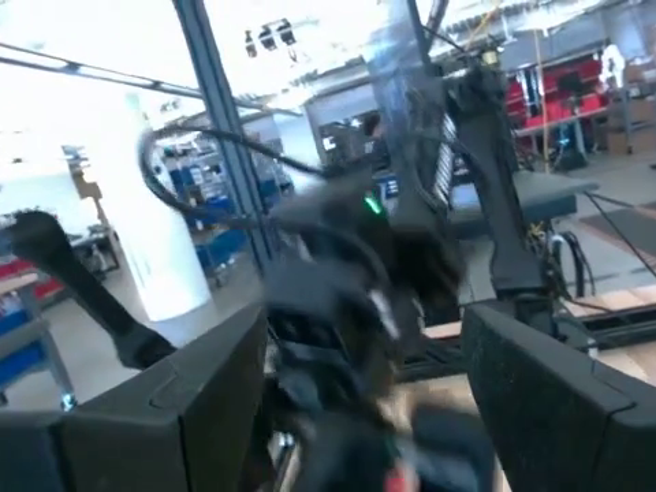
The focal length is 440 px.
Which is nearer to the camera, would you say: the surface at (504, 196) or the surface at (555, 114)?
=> That's the surface at (504, 196).
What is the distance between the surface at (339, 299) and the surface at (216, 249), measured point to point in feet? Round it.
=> I get 19 ft.
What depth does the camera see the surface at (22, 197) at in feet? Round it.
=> 15 ft from the camera.
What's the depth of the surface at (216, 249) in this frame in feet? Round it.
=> It's 19 ft away.
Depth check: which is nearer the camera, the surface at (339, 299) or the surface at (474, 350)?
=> The surface at (474, 350) is in front.
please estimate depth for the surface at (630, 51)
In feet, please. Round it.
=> 15 ft or so.
